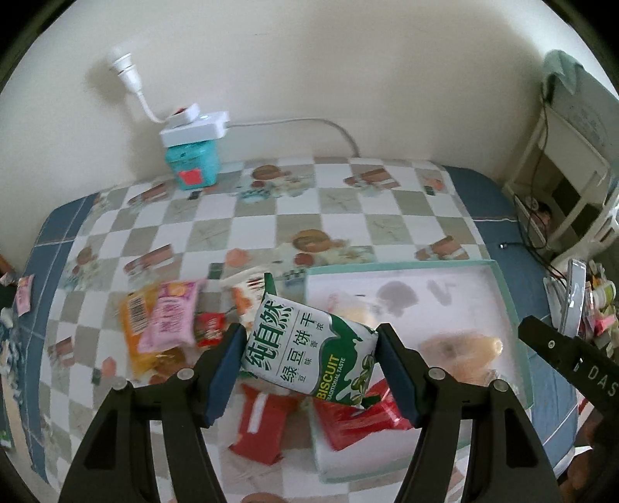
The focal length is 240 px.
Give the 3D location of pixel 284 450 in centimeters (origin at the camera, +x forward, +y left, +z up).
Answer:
(18.8, 2.5, -18.9)

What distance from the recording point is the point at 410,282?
0.291 meters

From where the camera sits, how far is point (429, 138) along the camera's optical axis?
0.405 metres

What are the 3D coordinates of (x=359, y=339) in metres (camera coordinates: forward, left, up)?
(0.101, -0.023, -0.033)

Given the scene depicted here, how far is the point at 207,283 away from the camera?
28.6 centimetres

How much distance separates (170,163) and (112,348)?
30.0cm

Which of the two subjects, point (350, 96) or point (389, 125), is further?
point (389, 125)

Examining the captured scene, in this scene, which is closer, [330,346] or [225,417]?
[330,346]

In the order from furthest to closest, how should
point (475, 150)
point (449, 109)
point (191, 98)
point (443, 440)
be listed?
point (475, 150)
point (449, 109)
point (191, 98)
point (443, 440)

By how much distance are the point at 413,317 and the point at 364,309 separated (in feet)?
0.280

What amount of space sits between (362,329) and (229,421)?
7.85 inches

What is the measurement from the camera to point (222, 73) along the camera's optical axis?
0.269 m

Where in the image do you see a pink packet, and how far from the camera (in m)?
(166, 321), 0.205 m

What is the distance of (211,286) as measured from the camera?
0.284 metres

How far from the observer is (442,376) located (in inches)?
2.66

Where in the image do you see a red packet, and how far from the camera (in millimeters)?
[263,422], 184 millimeters

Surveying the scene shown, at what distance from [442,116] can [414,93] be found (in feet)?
0.286

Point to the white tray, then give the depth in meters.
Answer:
[507,306], 0.254 meters

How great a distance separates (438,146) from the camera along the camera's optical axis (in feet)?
1.375

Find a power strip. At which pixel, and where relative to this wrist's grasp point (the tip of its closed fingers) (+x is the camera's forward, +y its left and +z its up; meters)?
(196,129), offset (0.162, 0.172, 0.244)

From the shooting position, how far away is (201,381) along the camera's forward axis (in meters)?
0.068
